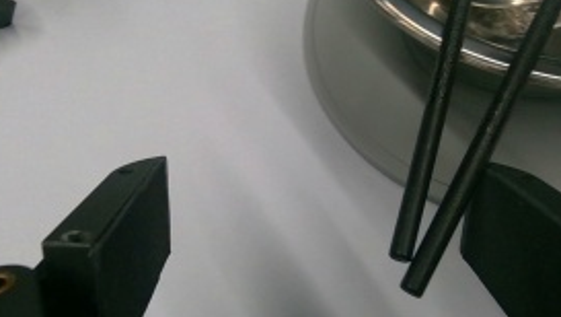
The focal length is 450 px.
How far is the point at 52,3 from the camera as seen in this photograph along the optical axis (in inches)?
8.35

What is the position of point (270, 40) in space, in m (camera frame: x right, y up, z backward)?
(-0.004, 0.049, -0.185)

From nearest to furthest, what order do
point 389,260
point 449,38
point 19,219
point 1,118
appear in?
point 449,38 < point 389,260 < point 19,219 < point 1,118

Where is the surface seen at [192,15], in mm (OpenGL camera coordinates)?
(-39, 64, -197)

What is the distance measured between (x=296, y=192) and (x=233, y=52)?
6.8 centimetres

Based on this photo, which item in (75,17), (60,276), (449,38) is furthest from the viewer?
(75,17)

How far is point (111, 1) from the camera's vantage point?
0.207 meters

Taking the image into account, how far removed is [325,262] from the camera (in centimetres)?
14.3

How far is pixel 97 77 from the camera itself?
188mm

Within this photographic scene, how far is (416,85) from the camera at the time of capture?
0.161 m

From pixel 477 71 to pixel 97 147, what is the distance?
0.456 feet

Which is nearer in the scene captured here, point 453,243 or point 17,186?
point 453,243

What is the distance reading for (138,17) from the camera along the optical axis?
0.201 meters

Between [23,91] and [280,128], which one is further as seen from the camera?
[23,91]

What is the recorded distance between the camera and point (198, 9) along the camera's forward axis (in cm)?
19.8

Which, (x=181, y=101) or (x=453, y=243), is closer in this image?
(x=453, y=243)

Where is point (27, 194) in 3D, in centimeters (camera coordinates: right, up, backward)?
(-9.6, -1.4, -16.7)

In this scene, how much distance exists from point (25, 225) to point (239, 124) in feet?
0.283

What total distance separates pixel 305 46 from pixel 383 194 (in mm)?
67

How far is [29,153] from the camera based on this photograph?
17.5 centimetres

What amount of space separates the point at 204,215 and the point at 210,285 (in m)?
0.024

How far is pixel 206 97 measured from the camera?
0.176 meters

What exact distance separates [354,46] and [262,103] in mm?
42
